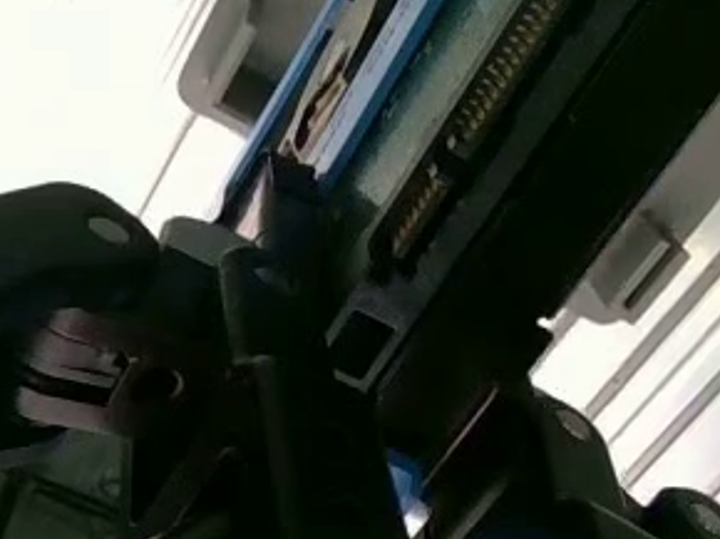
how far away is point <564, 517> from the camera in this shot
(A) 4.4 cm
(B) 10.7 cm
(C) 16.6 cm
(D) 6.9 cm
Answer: B
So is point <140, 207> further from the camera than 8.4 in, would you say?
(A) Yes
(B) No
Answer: A
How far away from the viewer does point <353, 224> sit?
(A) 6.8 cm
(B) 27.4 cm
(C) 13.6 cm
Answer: C
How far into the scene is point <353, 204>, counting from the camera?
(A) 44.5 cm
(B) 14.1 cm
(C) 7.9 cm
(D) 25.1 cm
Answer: B
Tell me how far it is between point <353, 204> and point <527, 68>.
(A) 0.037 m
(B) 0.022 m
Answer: A
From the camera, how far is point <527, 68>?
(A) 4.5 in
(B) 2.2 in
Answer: A
